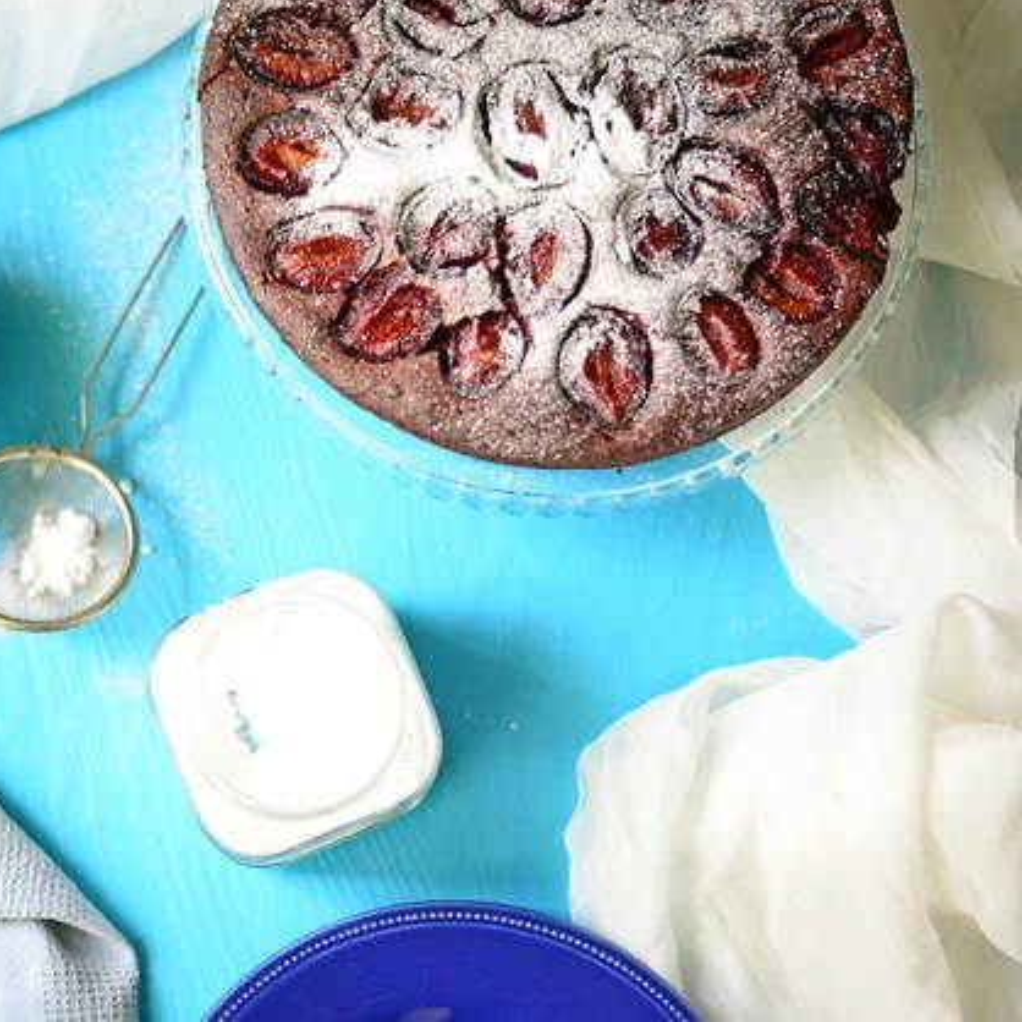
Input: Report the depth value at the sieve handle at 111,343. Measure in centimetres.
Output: 96.8 centimetres.
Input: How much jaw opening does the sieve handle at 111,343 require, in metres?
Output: 0.025 metres.
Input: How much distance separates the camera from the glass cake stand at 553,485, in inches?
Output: 35.3 inches.
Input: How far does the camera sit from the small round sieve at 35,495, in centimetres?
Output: 98.0 centimetres.
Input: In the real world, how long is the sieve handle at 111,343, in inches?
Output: 3.9 inches.
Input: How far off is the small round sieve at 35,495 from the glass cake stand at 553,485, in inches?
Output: 8.3 inches.
